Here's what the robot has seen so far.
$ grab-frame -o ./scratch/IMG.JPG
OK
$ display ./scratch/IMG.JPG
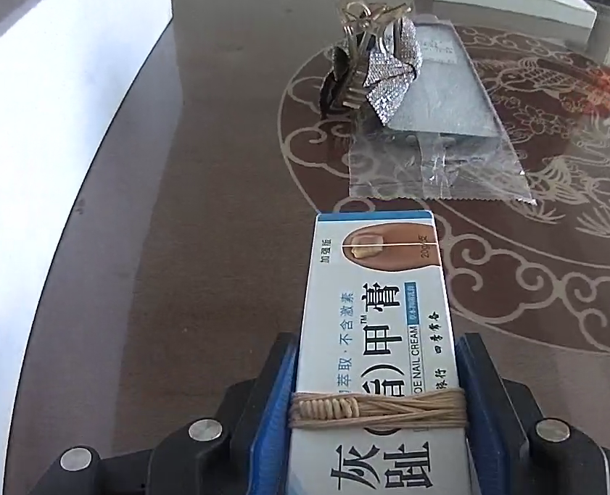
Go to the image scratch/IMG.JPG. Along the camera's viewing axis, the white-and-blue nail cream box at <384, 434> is 94 mm out.
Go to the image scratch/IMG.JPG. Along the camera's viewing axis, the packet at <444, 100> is 262 mm out.
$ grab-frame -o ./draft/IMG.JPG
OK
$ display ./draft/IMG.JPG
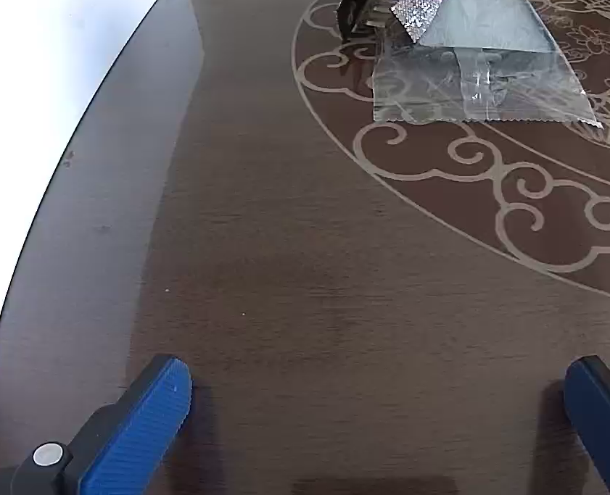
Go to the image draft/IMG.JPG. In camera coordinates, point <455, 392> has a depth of 111 mm.
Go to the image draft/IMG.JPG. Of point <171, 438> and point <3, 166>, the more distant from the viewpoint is point <3, 166>.
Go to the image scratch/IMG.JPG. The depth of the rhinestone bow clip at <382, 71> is 237 mm.
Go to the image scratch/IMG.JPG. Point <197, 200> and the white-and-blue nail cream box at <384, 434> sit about 159 mm from each other.
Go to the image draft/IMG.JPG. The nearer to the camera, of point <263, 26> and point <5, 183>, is point <5, 183>.
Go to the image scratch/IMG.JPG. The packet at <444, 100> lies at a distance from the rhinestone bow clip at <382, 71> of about 51 mm.
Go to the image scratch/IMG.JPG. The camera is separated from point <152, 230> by 208 mm.
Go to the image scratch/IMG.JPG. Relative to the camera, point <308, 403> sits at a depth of 102 mm.
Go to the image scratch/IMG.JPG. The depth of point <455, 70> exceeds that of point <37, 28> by 138 mm.
